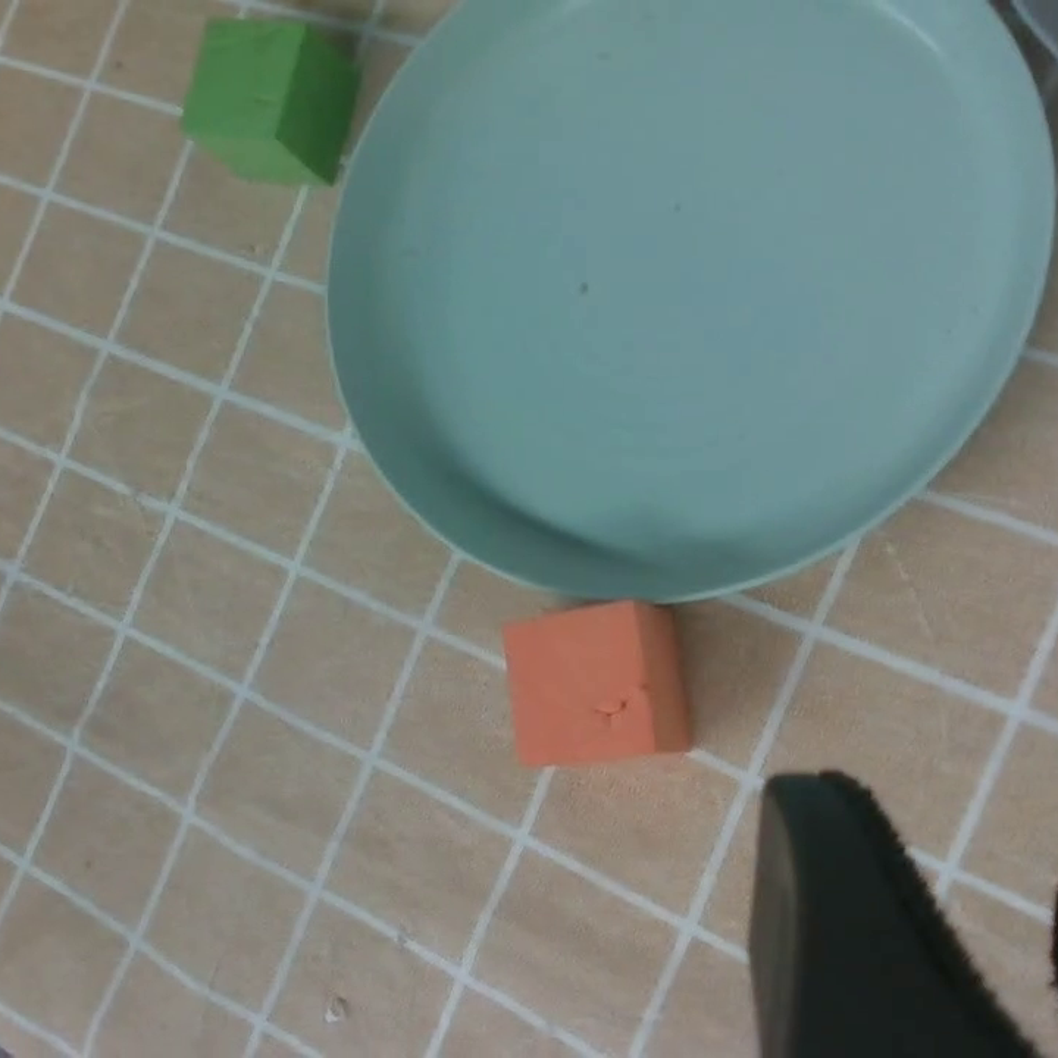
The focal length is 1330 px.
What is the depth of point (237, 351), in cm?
41.2
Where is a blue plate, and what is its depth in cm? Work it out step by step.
Pixel: (695, 222)
Endpoints: (329, 300), (1038, 300)
Size in pixels = 1038 - 329 = 709 px
True size: about 18.3 cm
Depth = focal length * true size / size in pixels = 1330 * 18.3 / 709 = 34.3 cm
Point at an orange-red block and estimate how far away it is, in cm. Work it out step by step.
Pixel: (597, 685)
Endpoints: (510, 694), (681, 673)
Size in pixels = sqrt((681 - 510)^2 + (694 - 673)^2) = 172 px
True size: about 4.3 cm
Depth = focal length * true size / size in pixels = 1330 * 4.3 / 172 = 33.2 cm
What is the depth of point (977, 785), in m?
0.307
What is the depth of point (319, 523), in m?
0.390
